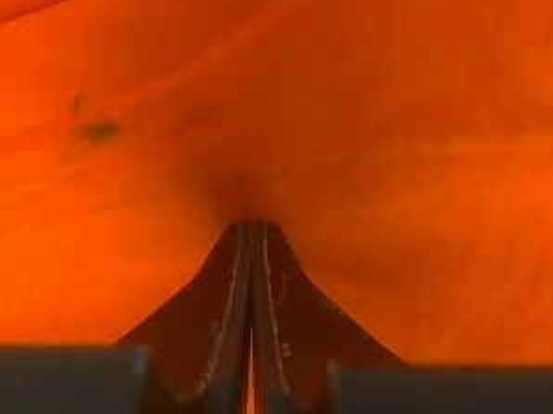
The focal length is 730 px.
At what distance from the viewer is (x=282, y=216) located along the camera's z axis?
14.7cm

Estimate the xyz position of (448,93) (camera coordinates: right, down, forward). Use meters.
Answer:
(0.031, -0.021, 0.131)

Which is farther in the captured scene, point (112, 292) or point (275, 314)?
point (112, 292)

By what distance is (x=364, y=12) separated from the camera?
0.416 ft

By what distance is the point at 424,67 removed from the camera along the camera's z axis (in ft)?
0.425

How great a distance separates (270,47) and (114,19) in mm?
30

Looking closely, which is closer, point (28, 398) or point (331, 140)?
point (28, 398)

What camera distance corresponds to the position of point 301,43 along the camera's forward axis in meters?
0.131

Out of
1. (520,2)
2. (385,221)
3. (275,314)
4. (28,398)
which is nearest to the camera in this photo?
(28,398)

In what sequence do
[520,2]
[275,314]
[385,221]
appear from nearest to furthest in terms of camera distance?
[275,314] < [520,2] < [385,221]

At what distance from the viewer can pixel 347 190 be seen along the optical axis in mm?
142

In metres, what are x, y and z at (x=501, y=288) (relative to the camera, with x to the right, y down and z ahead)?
(0.045, 0.016, 0.149)

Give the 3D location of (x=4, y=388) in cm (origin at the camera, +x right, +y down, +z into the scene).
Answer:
(-1.2, 0.8, 3.3)

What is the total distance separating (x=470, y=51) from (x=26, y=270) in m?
0.104

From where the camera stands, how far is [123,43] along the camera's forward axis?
0.442 ft

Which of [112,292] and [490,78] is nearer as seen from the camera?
[490,78]

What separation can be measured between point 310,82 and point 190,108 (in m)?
0.024

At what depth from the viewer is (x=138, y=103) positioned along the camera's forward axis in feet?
0.458

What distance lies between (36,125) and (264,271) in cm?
6.2

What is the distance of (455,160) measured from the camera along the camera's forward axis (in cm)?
13.6

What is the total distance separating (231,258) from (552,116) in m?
0.063

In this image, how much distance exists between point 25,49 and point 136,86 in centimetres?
2.4

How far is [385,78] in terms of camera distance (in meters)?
0.131
